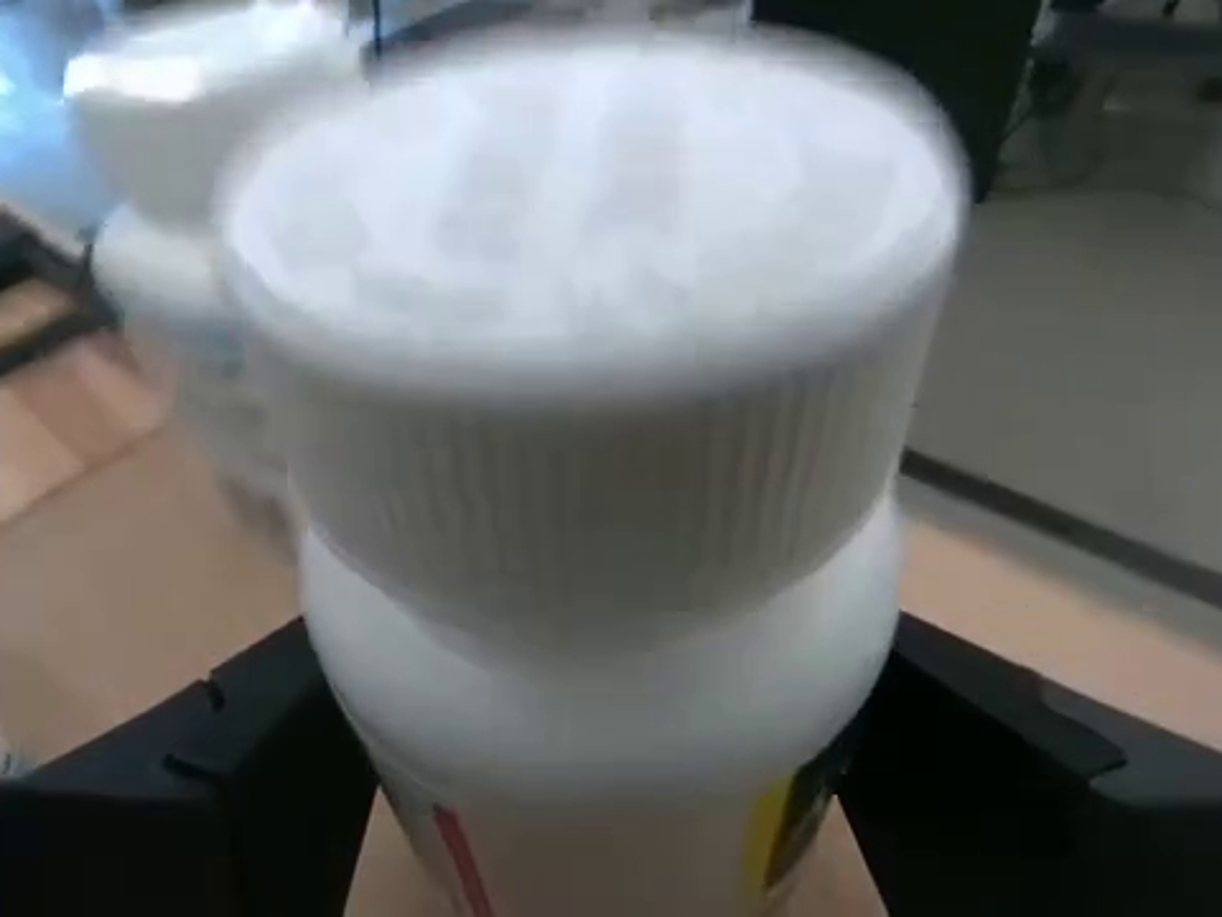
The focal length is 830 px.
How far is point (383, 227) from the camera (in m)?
0.050
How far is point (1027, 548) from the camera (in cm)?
134.0
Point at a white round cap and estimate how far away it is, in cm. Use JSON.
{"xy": [591, 245], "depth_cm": 4.7}
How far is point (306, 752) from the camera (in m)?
0.072
